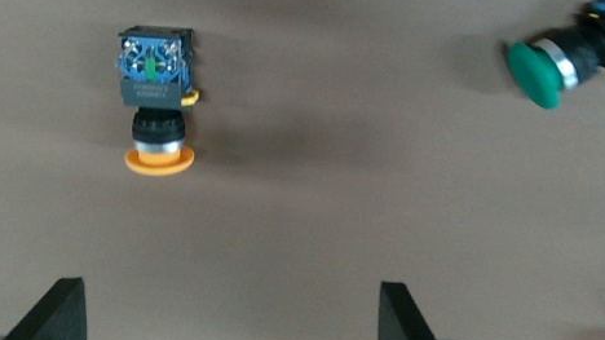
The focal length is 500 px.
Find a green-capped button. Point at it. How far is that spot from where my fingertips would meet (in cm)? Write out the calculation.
Where the fingertips would meet: at (236, 292), depth: about 16.4 cm
Green-capped button: at (534, 70), depth: about 25.1 cm
Ahead = object depth - fingertip depth = 25.1 - 16.4 = 8.7 cm
Right of the fingertips: about 14.5 cm
Down from the fingertips: about -8.0 cm
Total distance = sqrt(ahead^2 + right^2 + down^2) = sqrt(8.7^2 + 14.5^2 + (-8.0)^2) = 18.7 cm
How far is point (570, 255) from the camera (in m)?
0.317
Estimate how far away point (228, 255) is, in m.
0.334
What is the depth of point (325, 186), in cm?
31.0
